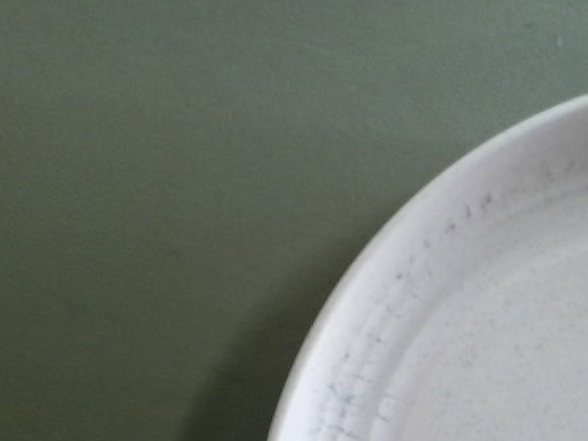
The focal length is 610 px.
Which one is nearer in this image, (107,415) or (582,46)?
(107,415)

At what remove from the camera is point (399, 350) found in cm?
16.2

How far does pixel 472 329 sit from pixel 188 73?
10.3 centimetres

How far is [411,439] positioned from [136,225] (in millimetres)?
92

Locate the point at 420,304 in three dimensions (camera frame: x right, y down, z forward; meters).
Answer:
(0.033, 0.022, 0.162)

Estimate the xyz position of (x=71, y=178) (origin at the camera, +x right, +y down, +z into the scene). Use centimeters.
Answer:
(-6.0, -1.1, 16.1)

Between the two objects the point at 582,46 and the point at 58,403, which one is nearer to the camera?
the point at 58,403

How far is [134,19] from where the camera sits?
16.5cm

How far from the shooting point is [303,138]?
0.170m

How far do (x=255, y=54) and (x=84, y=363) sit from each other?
0.096 meters

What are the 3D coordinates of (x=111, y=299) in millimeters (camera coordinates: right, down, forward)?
(-49, 21, 161)

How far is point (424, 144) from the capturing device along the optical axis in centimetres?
17.5

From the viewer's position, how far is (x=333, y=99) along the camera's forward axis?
17.2 cm

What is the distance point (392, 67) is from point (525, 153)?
0.140ft

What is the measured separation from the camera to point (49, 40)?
0.162 metres

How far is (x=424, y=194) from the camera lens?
0.156 metres

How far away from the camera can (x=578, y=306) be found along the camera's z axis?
17.1cm

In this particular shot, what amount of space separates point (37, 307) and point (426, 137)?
11.6 cm

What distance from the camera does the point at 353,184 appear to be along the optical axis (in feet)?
0.563

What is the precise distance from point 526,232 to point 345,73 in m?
0.065
